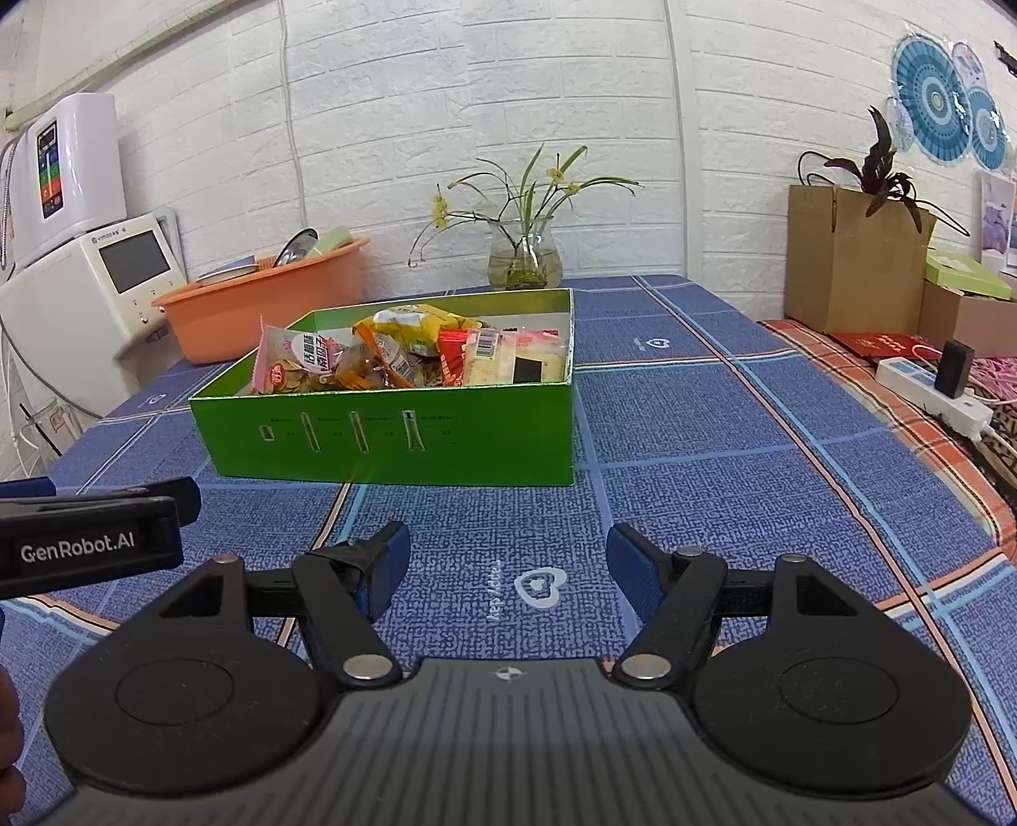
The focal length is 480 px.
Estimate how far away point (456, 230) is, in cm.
76.0
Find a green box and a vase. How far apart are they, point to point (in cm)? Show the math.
Green box: at (503, 434), depth ≈ 27.1 cm
Vase: at (524, 259), depth ≈ 65.6 cm
Offset across the image ≈ 23.3 cm
Depth offset = 65.6 - 27.1 = 38.5 cm
Total distance = √(offset across the image² + depth offset²) = √(23.3² + 38.5²) = 45.0 cm
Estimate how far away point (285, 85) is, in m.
0.62
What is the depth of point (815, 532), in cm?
21.8
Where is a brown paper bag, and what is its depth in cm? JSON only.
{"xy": [856, 270], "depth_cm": 60.9}
